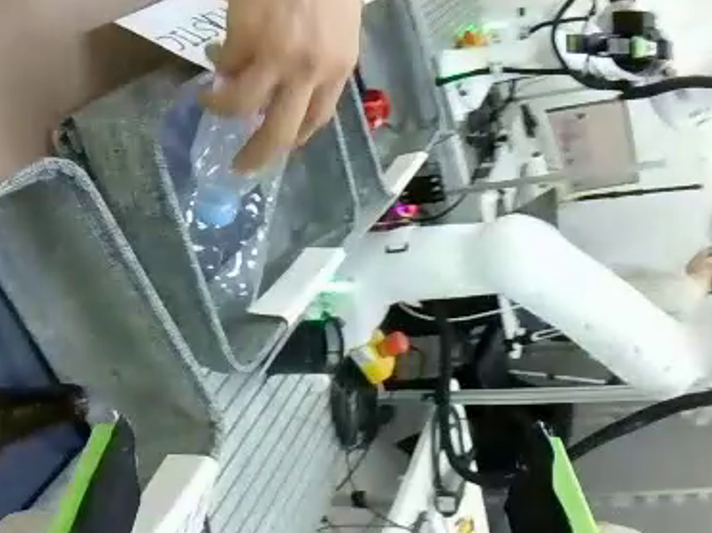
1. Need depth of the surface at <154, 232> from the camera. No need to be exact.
46 centimeters from the camera.
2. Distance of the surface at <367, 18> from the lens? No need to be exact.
I'd say 96 centimeters.
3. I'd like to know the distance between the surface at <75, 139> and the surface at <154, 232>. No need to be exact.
Just about 9 centimeters.
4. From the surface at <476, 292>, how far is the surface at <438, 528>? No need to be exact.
The distance is about 51 centimeters.
